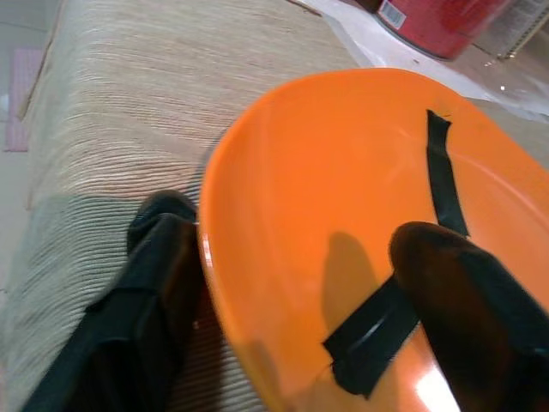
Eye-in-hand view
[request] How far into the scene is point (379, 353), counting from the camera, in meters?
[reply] about 0.10 meters
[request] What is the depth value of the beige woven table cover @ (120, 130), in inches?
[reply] about 5 inches
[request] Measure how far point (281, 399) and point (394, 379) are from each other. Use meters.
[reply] about 0.04 meters
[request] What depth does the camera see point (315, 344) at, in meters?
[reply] about 0.10 meters
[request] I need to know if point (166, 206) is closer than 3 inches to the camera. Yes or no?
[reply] no
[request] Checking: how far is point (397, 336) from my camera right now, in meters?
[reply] about 0.11 meters
